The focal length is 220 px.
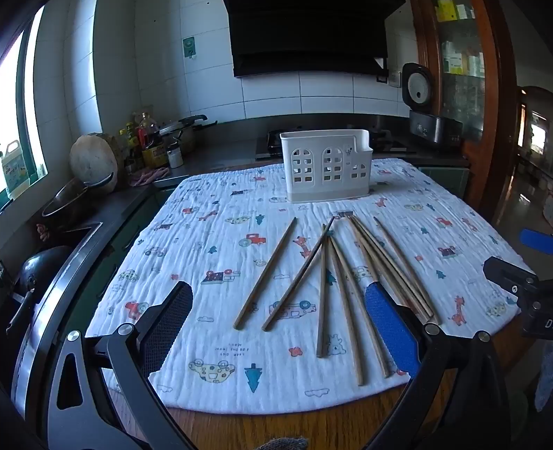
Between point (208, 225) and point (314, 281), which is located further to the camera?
point (208, 225)

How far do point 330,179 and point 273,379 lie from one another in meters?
0.38

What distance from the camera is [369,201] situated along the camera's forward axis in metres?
0.43

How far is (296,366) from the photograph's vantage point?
18.3cm

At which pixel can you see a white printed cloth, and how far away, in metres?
(214, 248), 0.356 metres

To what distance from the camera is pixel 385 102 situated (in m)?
1.08

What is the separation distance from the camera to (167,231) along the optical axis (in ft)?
1.35

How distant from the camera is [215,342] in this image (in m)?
0.21

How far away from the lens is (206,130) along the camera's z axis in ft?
3.74

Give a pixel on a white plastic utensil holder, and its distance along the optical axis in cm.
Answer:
[326, 164], 41.4 cm

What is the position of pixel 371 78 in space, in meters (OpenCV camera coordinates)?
(0.578, -0.901, 0.999)

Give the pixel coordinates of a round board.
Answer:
(94, 161)

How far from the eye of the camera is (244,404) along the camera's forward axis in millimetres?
150

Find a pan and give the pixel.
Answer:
[68, 199]

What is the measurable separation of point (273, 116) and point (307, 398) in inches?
49.25

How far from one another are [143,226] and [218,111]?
0.80 m

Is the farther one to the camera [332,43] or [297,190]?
[332,43]

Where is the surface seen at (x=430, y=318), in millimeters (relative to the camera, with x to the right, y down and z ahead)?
(185, 113, 192)

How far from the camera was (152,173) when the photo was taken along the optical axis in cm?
77.6

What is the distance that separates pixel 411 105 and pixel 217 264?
1310mm

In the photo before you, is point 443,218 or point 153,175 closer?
point 443,218
